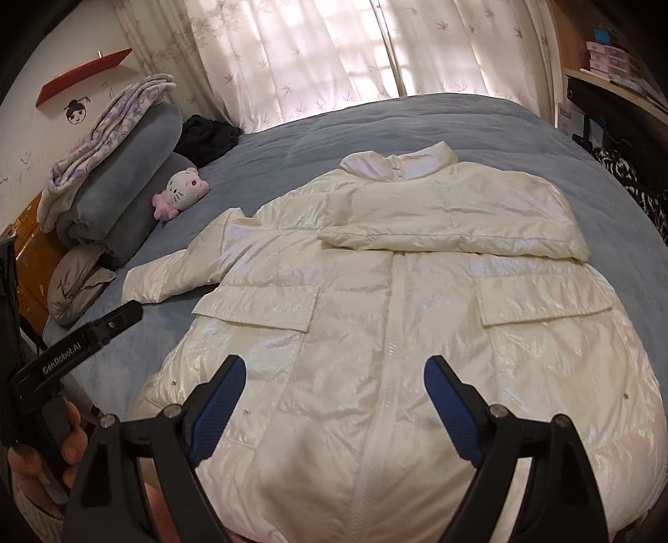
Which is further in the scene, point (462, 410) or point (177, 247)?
point (177, 247)

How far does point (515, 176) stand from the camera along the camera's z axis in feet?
0.979

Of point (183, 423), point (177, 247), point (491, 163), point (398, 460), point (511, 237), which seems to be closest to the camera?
point (183, 423)

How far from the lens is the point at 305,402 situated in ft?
0.691

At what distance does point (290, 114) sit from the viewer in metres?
1.208

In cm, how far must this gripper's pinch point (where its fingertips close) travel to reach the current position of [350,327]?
12.8

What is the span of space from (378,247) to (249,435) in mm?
261

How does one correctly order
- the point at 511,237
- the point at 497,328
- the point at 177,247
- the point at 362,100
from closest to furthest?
the point at 497,328 < the point at 511,237 < the point at 177,247 < the point at 362,100

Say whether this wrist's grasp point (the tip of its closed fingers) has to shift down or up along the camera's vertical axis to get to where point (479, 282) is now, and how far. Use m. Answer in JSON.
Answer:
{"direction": "up", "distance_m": 0.043}

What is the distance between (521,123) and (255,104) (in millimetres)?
1351

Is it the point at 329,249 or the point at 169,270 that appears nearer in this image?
the point at 329,249

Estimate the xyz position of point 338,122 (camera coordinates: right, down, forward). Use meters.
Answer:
(0.015, -0.666, 0.880)

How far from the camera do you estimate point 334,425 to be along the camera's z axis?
0.620 feet

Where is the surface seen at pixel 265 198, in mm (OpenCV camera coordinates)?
(-175, -226, 602)

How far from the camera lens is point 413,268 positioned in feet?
0.945

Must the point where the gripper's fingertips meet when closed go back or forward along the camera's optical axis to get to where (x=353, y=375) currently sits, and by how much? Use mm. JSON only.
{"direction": "forward", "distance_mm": 89}

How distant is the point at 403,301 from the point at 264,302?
0.167 metres

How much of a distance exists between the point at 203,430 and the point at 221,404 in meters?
0.017

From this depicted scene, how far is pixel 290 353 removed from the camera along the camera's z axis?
252mm

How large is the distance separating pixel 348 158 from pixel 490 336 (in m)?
0.423

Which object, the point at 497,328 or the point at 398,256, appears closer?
the point at 497,328

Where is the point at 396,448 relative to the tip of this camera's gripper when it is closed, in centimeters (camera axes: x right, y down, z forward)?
(4.5, 8.5, 3.3)

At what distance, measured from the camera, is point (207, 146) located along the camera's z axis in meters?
1.097

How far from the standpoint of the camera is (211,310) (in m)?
0.317

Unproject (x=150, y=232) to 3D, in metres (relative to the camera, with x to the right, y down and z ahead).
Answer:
(-0.706, -0.210, 0.776)

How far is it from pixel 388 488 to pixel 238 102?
1.700m

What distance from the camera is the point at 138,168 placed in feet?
2.030
